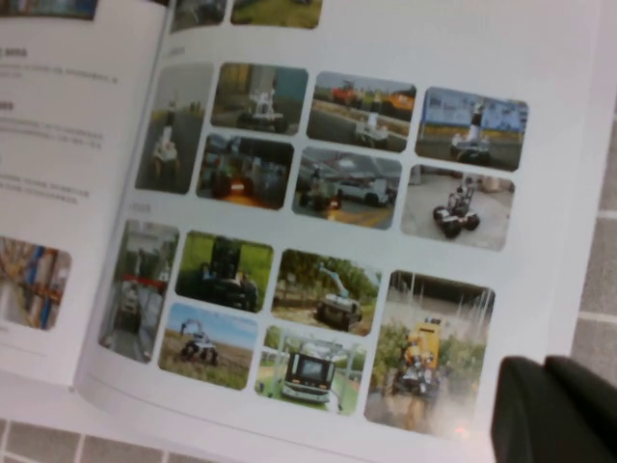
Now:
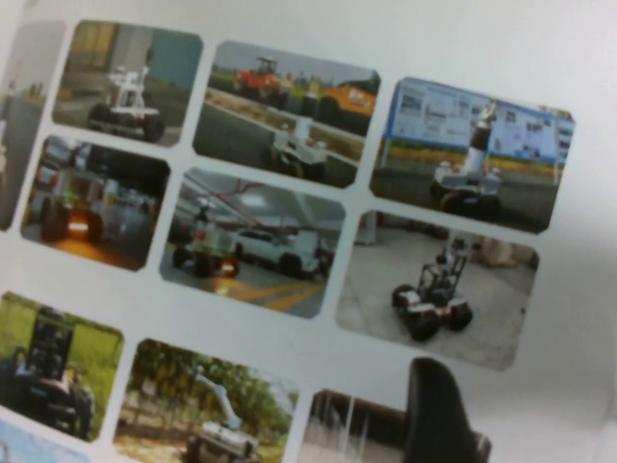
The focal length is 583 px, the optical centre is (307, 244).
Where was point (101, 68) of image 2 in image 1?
[243, 91]
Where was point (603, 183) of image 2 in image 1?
[547, 141]
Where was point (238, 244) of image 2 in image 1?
[339, 189]
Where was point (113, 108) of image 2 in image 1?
[254, 115]
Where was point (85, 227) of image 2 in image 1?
[242, 186]
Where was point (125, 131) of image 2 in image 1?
[263, 128]
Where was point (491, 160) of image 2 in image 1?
[483, 131]
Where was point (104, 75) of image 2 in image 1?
[246, 96]
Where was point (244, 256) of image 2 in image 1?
[343, 196]
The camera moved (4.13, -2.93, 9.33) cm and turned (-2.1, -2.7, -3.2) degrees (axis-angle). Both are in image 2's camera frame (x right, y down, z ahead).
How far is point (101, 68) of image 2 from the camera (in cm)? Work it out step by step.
Match in image 1: (243, 91)
Lens distortion: small
Without the rotation = (243, 91) rotated by (2.1, 2.7, 3.2) degrees = (279, 66)
Disparity in x = 279 − 101 = 178 px
Pixels from centre = 279 − 307 = -28 px
Depth = (focal length × move right − pixels from centre × move ahead) / disparity = (583 × 4.13 − (-28) × 9.33) / 178 = (2407.79 − (-261.24)) / 178 = 2669.03 / 178 = 15.0 cm
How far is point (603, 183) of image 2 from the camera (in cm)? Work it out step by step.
Match in image 1: (547, 141)
Lens distortion: small
Without the rotation = (547, 141) rotated by (2.1, 2.7, 3.2) degrees = (588, 131)
Disparity in y = 131 − 183 = -52 px
Pixels from centre = 131 − 244 = -113 px
Depth = (focal length × move down − pixels from centre × move ahead) / disparity = (583 × (-2.93) − (-113) × 9.33) / (-52) = (-1708.19 − (-1054.29)) / (-52) = -653.9 / (-52) = 12.6 cm
